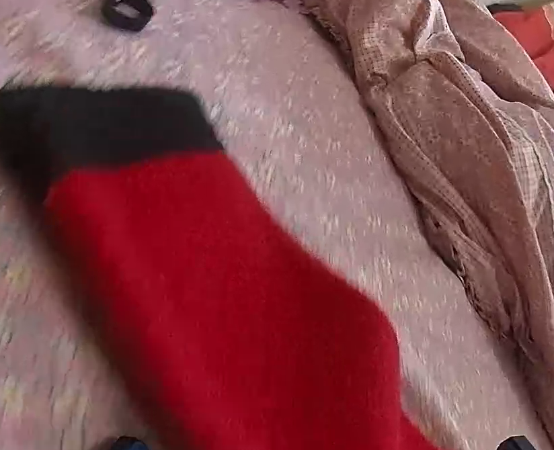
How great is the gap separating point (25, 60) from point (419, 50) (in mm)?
431

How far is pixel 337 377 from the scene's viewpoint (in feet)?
0.481

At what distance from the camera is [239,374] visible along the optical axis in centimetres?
12.5

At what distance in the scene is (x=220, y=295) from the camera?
138mm

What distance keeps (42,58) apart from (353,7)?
1.313ft

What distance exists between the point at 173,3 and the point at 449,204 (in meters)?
0.292

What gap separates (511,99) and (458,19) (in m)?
0.192

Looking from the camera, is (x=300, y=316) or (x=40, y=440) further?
(x=300, y=316)

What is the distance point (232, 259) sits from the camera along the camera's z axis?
0.152 m

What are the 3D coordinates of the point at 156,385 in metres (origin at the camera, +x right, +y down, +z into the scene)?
(-0.035, 0.043, 0.105)

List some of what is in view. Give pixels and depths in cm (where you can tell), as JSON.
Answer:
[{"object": "black cuff", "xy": [103, 126], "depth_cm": 13.5}, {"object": "small black ring", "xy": [126, 10]}]

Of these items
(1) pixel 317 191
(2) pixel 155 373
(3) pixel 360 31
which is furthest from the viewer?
(3) pixel 360 31

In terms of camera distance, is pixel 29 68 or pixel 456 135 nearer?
pixel 29 68

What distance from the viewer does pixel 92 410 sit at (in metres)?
0.095

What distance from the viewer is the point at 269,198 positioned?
21.3 centimetres

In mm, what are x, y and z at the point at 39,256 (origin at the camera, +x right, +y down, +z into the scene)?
(-70, 5, 107)

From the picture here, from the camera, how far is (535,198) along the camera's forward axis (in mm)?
353

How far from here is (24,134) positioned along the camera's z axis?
11.1 cm
